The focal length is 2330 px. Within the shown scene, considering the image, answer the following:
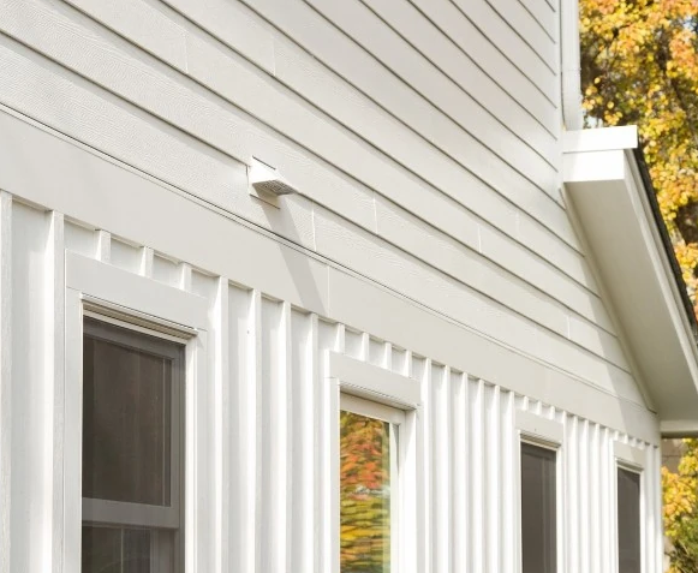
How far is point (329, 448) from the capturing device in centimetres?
904

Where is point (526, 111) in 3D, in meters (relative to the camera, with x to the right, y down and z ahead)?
(1.07, -1.06, 14.07)

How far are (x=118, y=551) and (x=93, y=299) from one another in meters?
0.75

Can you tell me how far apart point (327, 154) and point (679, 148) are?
1989cm

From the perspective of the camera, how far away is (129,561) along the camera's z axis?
22.6ft

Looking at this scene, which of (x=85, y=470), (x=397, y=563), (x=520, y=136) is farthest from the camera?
(x=520, y=136)

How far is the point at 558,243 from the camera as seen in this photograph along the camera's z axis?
1453 cm

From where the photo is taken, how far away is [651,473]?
17.8m

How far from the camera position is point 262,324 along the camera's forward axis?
27.3 feet

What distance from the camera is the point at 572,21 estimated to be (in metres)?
15.9

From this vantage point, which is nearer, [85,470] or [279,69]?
[85,470]

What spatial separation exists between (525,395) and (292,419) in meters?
4.60

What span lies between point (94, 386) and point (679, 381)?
1122cm

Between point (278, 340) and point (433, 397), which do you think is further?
point (433, 397)

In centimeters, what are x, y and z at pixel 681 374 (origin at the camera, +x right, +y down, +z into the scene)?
(247, 65, 1734)

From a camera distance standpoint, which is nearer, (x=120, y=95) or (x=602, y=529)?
(x=120, y=95)

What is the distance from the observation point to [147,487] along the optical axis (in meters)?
7.05

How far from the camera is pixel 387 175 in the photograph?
1041 centimetres

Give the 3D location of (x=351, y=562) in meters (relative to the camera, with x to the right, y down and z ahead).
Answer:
(0.01, 1.12, 9.43)

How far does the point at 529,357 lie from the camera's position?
1328 centimetres

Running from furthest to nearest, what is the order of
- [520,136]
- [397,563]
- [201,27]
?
[520,136] → [397,563] → [201,27]

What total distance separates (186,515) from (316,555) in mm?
1532

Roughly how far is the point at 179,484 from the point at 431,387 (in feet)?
11.9
